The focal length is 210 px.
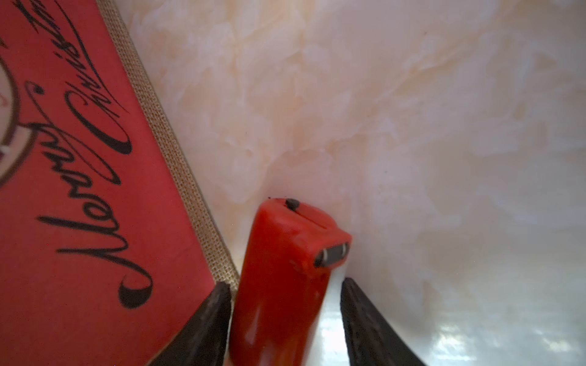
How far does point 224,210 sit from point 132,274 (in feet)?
0.167

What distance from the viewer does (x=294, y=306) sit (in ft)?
0.240

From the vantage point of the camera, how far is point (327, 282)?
0.075 metres

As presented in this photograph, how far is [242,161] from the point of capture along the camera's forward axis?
0.386 feet

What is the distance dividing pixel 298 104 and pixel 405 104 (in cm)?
4.6

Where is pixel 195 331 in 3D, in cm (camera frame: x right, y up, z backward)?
(-2.8, -4.6, -6.4)

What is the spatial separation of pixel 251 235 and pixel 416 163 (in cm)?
7.2

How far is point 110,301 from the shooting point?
0.082 meters

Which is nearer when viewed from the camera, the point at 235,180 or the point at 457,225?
the point at 457,225

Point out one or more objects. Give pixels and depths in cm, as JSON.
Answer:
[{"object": "small red flashlight", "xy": [285, 269], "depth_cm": 7.3}]

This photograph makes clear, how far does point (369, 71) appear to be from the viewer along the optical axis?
0.087m

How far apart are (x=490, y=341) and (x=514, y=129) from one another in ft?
0.241

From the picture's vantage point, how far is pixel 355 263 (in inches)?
3.77

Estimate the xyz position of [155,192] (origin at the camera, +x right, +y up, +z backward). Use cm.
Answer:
(-7.6, -0.9, -12.0)

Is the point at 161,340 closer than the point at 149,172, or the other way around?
the point at 161,340

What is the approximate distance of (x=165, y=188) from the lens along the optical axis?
12.6 cm

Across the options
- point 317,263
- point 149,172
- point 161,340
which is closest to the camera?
point 317,263

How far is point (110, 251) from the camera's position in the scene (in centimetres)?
8.9
